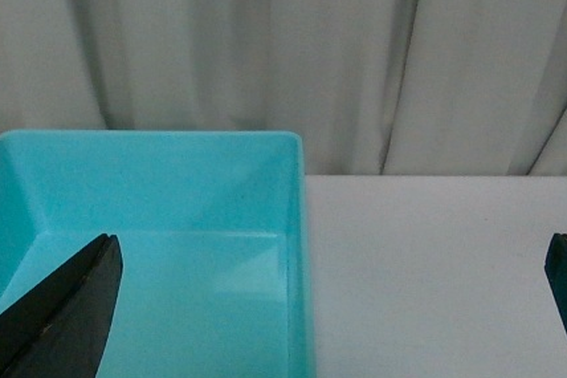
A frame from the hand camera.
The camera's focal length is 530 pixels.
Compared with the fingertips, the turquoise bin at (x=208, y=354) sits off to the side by 2.2 inches left.
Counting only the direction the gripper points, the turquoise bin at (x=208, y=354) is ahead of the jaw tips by 6.4 inches.
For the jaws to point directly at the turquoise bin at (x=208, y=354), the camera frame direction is down.
